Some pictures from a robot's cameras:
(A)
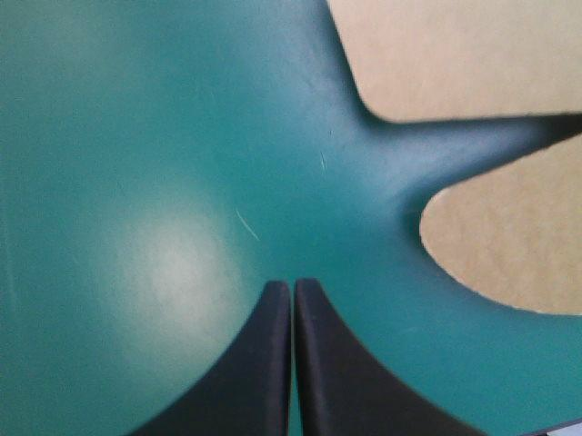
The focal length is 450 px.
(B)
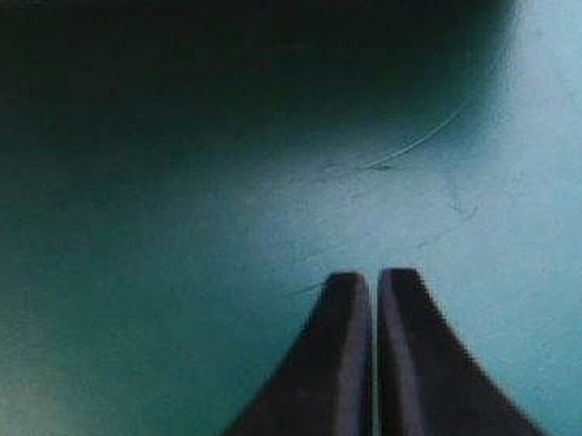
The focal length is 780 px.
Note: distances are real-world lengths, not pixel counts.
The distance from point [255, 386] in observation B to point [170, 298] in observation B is 1 inch.
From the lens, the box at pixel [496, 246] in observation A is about 8 inches away.
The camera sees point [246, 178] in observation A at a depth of 10 inches.
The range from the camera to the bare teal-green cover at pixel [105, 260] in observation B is 8 inches.
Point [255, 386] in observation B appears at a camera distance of 8 inches.
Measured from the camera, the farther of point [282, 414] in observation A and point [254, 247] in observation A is point [254, 247] in observation A.
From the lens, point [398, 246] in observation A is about 9 inches away.
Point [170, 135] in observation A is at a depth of 10 inches.
